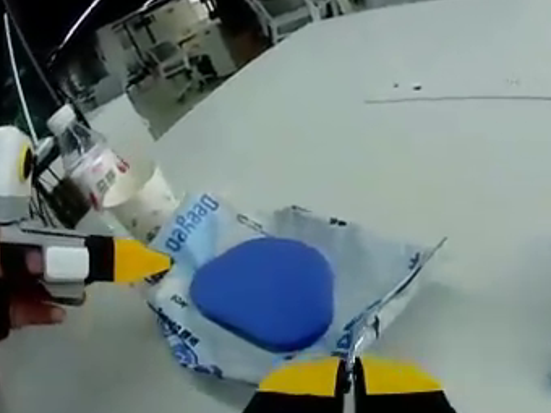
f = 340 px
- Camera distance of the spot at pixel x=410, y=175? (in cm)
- 27.1 centimetres
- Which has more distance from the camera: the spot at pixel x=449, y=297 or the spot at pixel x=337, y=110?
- the spot at pixel x=337, y=110
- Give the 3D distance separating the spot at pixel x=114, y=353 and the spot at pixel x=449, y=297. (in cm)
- 28.3 centimetres
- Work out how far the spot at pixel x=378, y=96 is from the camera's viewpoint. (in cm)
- 40.8 centimetres
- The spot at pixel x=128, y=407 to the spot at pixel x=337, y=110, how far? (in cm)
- 39.9 centimetres
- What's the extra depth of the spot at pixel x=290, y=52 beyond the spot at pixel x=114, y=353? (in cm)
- 52.4 centimetres
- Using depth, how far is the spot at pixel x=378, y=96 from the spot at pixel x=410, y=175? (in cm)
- 18.0 centimetres
